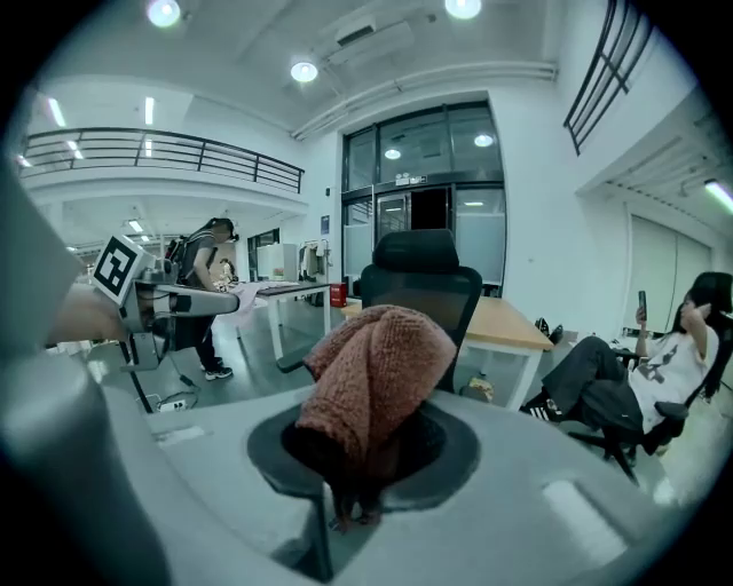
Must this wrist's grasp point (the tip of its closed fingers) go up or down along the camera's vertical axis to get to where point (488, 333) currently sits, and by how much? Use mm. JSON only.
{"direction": "down", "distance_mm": 88}

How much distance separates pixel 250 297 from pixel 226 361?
0.82 meters

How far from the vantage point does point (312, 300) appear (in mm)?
3682

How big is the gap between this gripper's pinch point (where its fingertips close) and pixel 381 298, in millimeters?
646

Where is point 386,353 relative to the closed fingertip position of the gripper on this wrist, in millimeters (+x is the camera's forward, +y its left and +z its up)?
(-41, -14, 31)

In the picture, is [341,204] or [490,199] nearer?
[490,199]

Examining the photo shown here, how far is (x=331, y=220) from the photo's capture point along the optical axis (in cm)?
357.7

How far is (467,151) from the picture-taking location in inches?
90.40

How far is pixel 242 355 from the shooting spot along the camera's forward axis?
163.1cm

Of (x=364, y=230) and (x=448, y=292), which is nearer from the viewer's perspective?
(x=448, y=292)

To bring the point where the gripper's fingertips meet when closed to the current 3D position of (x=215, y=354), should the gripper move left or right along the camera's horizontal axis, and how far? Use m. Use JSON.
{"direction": "left", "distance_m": 1.736}

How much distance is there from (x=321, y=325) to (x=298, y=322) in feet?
1.45

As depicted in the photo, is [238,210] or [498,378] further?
[238,210]

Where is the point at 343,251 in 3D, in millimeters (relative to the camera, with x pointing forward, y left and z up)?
(3936, 592, 1060)

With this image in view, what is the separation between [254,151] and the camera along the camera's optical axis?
2636mm

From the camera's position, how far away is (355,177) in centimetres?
347.6

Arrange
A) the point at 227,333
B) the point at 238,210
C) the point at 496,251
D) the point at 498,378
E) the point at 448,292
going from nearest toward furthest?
1. the point at 448,292
2. the point at 498,378
3. the point at 227,333
4. the point at 496,251
5. the point at 238,210

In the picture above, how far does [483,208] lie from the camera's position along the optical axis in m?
2.41

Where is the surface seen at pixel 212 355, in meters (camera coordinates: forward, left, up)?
(1.280, 1.485, -0.558)

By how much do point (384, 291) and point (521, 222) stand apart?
2.70 meters

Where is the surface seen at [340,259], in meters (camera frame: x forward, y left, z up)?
(3.891, 0.635, 0.860)

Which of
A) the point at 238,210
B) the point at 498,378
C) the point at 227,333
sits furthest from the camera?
the point at 238,210

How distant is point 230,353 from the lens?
163.7cm

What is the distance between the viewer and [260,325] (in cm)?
245.2

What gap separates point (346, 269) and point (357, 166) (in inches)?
95.00

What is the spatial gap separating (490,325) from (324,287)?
1584mm

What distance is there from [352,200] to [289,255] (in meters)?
2.04
